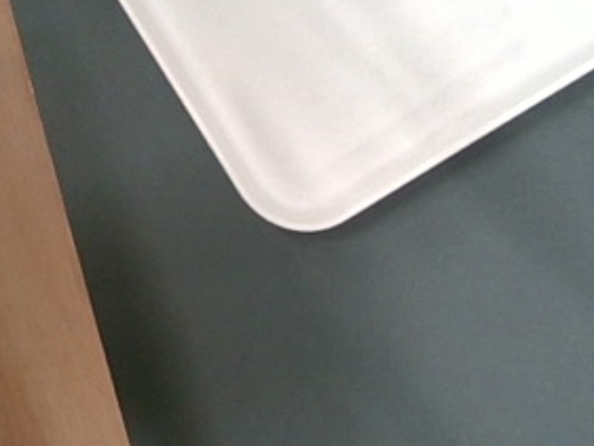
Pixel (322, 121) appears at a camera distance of 0.36 m.
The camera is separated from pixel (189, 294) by 0.40 m.
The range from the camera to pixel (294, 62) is 0.36 m.
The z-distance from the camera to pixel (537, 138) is 0.33 m.
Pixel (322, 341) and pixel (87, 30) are 0.19 m apart.
